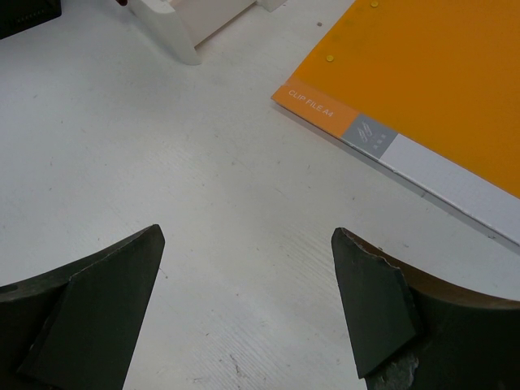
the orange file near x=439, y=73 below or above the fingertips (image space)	above
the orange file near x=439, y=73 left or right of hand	right
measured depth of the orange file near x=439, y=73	12.3 inches
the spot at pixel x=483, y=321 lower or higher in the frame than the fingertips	lower
